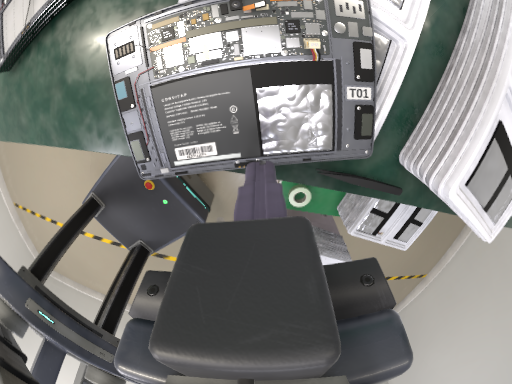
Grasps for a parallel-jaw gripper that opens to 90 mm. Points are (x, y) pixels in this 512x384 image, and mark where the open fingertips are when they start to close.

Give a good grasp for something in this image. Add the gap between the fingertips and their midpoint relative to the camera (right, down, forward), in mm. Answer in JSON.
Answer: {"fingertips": [[354, 192], [366, 168]], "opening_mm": 33, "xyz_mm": [117, -13, 218]}

